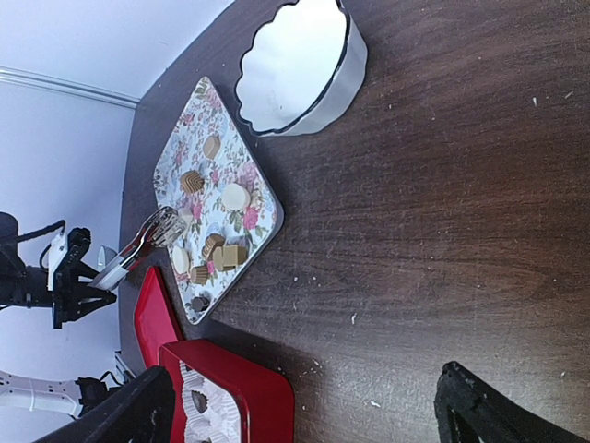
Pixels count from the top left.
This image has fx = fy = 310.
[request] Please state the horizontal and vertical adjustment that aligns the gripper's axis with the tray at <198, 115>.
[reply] You'd move 15.4 cm to the left and 5.5 cm up.
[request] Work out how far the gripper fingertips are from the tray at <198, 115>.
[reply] Estimated at 43.1 cm.
